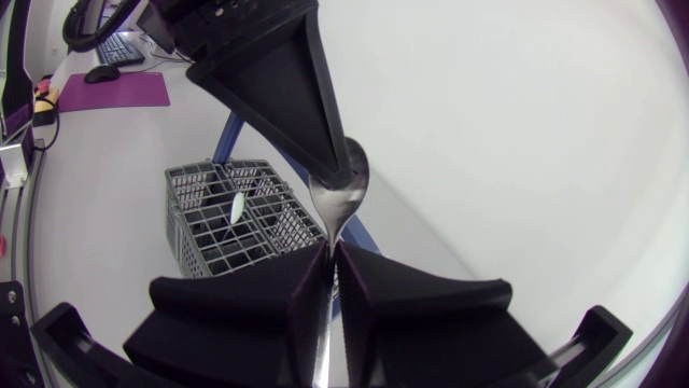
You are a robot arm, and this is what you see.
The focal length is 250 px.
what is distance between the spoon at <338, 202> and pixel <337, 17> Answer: Around 78.3 centimetres, point to point.
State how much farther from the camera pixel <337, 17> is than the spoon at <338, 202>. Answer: 56.3 centimetres more distance.
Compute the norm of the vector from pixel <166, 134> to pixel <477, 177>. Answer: Looks like 87.5 centimetres.
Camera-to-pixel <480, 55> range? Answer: About 57.2 centimetres from the camera.
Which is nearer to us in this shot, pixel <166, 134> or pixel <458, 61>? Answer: The nearer one is pixel <166, 134>.
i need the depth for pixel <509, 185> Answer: Looks like 58.9 centimetres.
